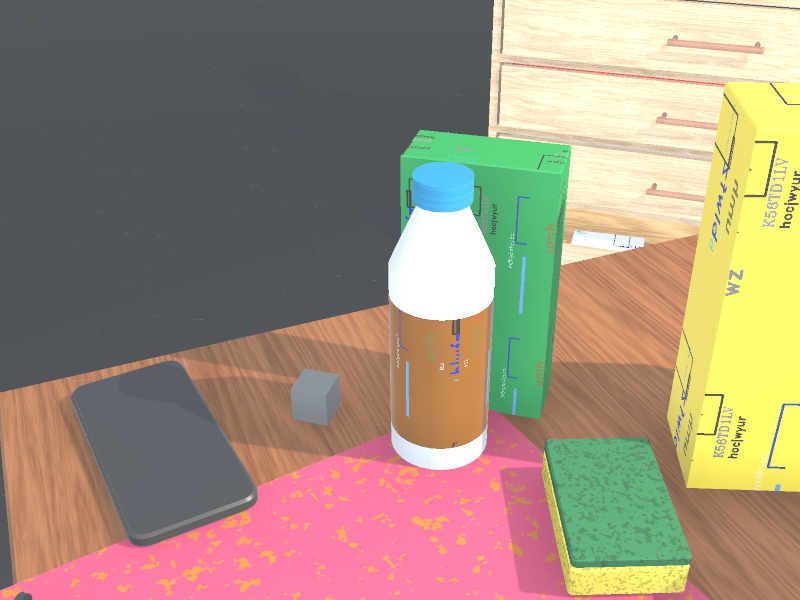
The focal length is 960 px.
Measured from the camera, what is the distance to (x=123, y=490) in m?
0.504

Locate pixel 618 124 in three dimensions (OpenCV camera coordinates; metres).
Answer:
(0.374, -0.300, 1.648)

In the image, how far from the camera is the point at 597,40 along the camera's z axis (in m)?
1.588

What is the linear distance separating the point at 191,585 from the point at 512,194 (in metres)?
0.250

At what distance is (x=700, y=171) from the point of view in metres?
1.641

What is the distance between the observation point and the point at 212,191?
8.025ft

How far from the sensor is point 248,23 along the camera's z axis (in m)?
3.721

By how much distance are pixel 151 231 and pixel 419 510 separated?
1880mm

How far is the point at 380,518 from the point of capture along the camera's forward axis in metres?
0.497

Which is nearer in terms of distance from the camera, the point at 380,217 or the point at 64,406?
the point at 64,406

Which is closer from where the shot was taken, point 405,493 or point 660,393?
point 405,493

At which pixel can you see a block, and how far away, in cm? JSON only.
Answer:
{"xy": [315, 396], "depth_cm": 55.4}

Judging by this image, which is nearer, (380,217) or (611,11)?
(611,11)

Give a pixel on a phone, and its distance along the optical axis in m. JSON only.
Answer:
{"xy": [161, 452], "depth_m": 0.529}

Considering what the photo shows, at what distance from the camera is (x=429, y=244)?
0.465 metres

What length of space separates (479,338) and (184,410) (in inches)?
7.30

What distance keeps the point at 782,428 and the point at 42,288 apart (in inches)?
72.01

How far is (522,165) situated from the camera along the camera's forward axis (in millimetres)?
490

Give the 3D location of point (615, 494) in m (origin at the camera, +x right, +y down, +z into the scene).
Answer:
(0.106, 0.096, 0.474)
